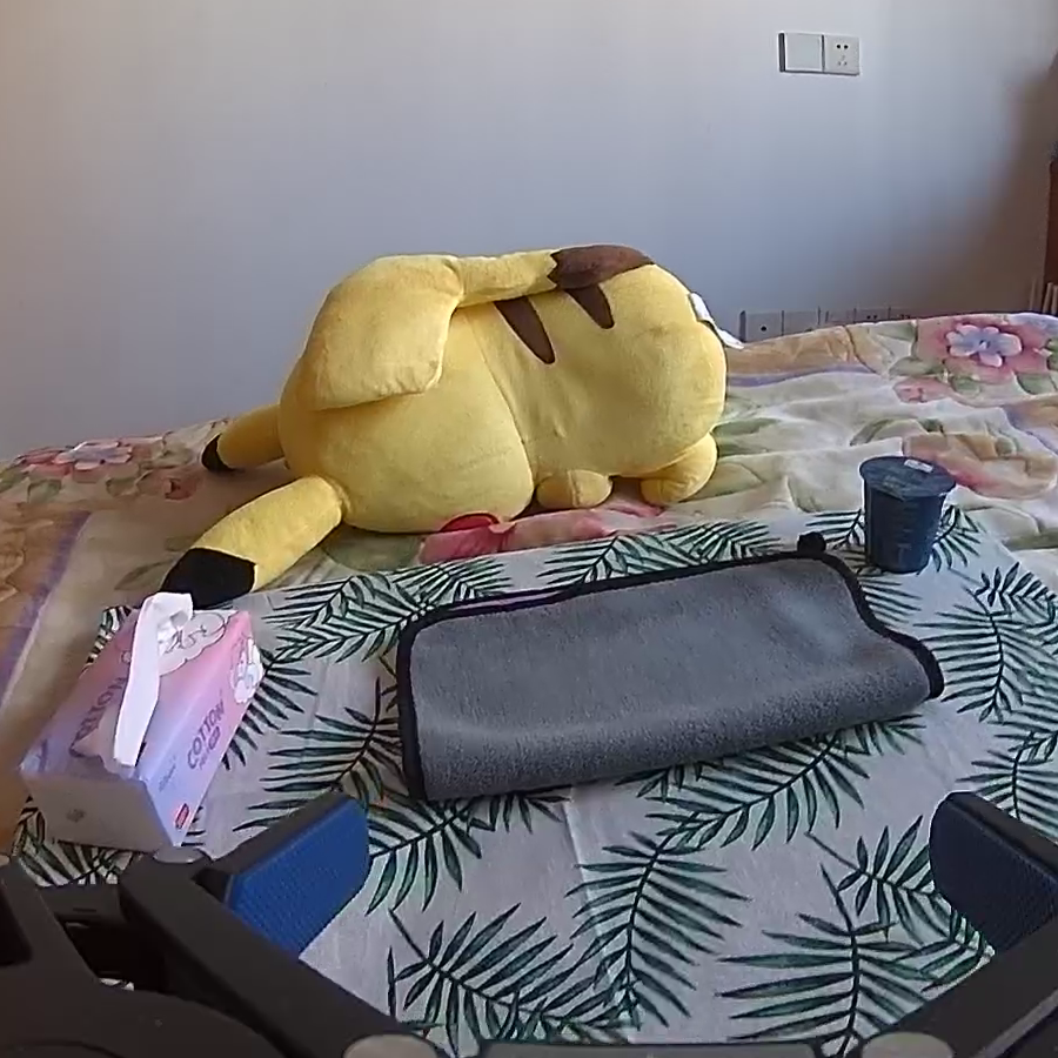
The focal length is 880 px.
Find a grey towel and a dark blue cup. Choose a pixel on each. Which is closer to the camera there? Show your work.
Grey towel: pixel (551, 688), depth ~ 48.9 cm
Dark blue cup: pixel (904, 491), depth ~ 57.5 cm
Depths: 48.9 < 57.5
Answer: grey towel
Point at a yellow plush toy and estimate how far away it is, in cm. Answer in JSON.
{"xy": [447, 386], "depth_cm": 66.2}
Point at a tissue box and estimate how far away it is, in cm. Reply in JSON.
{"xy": [94, 789], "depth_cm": 36.2}
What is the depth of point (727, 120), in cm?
152.8
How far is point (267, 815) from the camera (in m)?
0.415
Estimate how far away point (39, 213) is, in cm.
128.6
